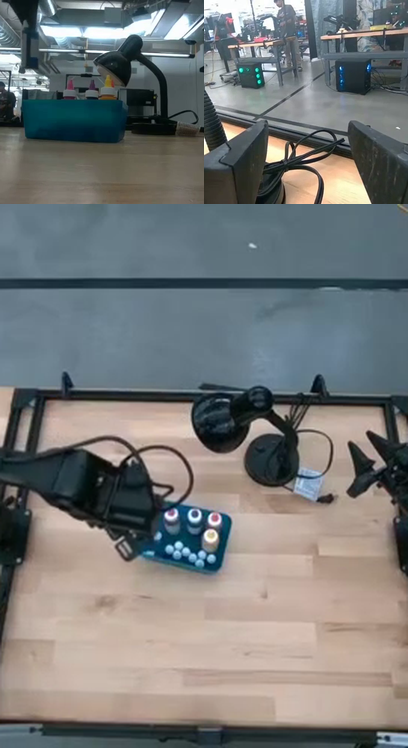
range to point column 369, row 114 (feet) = 6.5
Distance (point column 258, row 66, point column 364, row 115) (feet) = 6.1
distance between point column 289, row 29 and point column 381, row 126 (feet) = 7.6
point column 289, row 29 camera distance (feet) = 10.5
